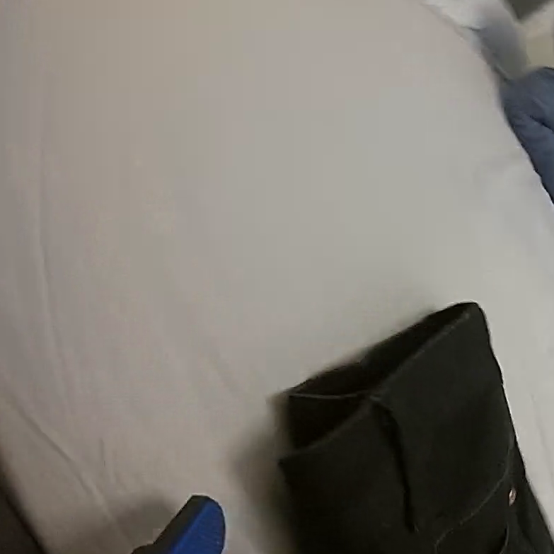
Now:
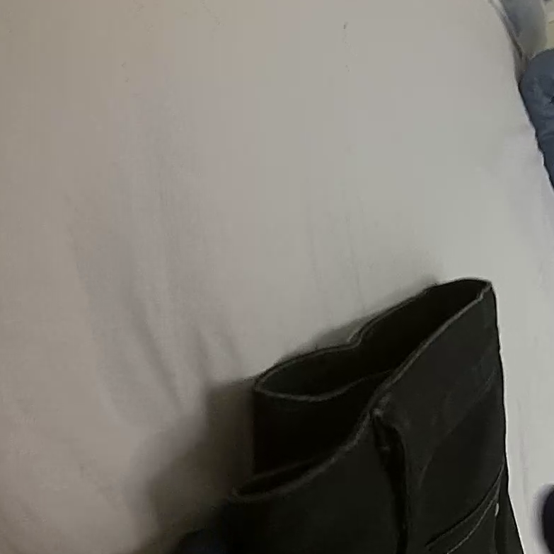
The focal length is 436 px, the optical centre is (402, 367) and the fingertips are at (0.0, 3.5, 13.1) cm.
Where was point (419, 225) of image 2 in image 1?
[414, 267]
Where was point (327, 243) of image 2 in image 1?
[335, 291]
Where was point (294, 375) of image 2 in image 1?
[320, 386]
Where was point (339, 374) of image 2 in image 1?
[353, 385]
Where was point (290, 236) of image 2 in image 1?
[305, 289]
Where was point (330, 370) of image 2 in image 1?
[346, 382]
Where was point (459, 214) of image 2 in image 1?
[451, 252]
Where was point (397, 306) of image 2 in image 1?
[400, 332]
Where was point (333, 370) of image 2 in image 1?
[348, 382]
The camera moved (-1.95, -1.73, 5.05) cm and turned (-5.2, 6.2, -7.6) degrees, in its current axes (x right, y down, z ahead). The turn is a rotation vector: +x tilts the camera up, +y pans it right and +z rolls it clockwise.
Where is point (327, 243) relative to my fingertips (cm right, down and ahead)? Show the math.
In image 1: (335, 291)
Lens distortion: too large to triangulate
Estimated depth: about 16.6 cm
Right of the camera: about -2.9 cm
Down from the camera: about -4.9 cm
From the fingertips = (right, down, depth) - fingertips = (-2.9, -4.9, 16.6) - (0.0, 3.5, 13.1) = (-2.9, -8.4, 3.5) cm
Between the fingers? no
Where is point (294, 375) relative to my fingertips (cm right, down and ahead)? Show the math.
In image 1: (320, 386)
Lens distortion: small
With the camera's turn undone = (320, 386) rotated by (5.2, -6.2, 7.6) degrees = (271, 332)
Shift in y = 332 - 375 = -43 px
Pixels from centre = 332 - 367 = -35 px
Depth = (focal length * move down - pixels from centre * move ahead) / shift = (436 * (-1.73) - (-35) * 5.05) / (-43) = (-754.28 - (-176.75)) / (-43) = -577.53 / (-43) = 13.4 cm
Right of the camera = (x - centre x) * depth / focal length = (294 - 402) * 13.4 / 436 = -3.3 cm
Down from the camera = (y - centre y) * depth / focal length = (375 - 367) * 13.4 / 436 = 0.2 cm
From the fingertips = (right, down, depth) - fingertips = (-3.3, 0.2, 13.4) - (0.0, 3.5, 13.1) = (-3.3, -3.3, 0.3) cm
Between the fingers? no
